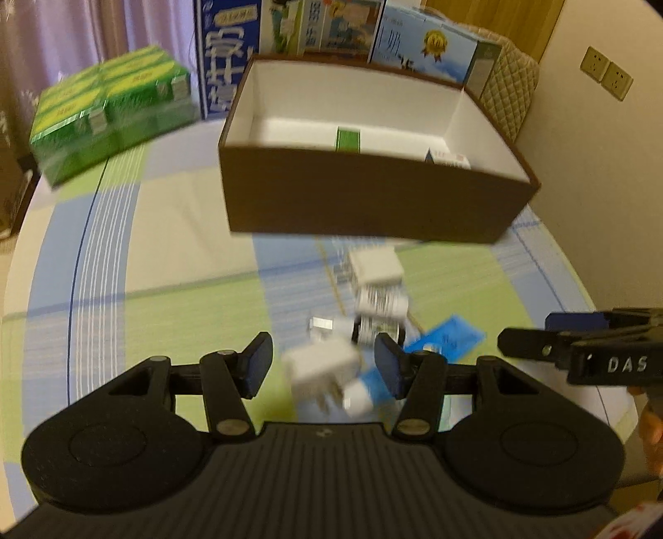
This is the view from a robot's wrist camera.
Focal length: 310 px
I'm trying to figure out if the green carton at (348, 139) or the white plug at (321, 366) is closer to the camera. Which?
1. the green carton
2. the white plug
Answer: 2
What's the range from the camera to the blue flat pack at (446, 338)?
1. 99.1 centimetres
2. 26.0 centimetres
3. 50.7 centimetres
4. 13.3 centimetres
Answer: 2
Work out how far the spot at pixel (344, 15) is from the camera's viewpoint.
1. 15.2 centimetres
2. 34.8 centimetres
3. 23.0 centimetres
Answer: 2
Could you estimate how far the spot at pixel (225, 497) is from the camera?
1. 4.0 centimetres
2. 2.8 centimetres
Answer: 1
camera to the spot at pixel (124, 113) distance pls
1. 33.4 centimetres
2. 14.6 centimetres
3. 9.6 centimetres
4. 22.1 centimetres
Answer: 1
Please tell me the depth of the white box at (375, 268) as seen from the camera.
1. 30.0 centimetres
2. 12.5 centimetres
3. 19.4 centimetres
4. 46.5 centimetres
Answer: 1
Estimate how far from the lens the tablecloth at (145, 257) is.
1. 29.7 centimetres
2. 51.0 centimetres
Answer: 1
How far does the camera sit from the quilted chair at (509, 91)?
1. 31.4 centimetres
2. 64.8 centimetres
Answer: 2
